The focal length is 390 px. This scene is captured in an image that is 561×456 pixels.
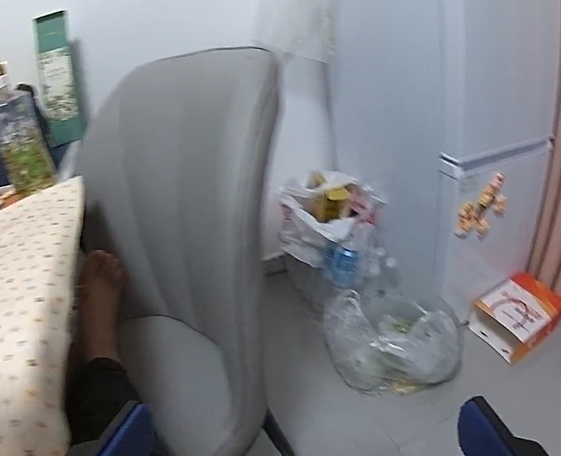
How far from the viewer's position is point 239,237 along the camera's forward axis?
0.40 m

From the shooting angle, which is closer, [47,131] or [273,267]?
[47,131]

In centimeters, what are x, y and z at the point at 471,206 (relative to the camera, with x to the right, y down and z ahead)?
(45.8, -6.4, 87.4)

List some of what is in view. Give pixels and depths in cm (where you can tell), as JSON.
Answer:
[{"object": "fridge", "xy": [489, 108], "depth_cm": 76.1}, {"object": "orange box", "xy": [521, 319], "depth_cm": 97.5}, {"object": "clear plastic bag", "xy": [393, 344]}]

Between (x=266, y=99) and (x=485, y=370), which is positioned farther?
(x=485, y=370)

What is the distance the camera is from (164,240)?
2.123ft

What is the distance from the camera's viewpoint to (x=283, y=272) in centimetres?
147.3

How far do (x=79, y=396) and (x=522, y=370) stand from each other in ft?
3.66

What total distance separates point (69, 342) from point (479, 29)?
0.86m

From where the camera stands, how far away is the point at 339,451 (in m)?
0.84

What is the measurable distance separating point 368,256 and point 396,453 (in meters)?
0.54

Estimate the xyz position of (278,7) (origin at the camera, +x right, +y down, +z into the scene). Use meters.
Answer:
(-0.015, -0.632, 0.995)

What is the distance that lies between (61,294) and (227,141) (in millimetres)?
241

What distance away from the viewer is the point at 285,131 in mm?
1217

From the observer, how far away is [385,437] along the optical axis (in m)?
0.85

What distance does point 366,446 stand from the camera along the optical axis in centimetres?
84.3

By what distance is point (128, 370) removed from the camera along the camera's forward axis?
0.62 m

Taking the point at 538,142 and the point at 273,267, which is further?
the point at 273,267
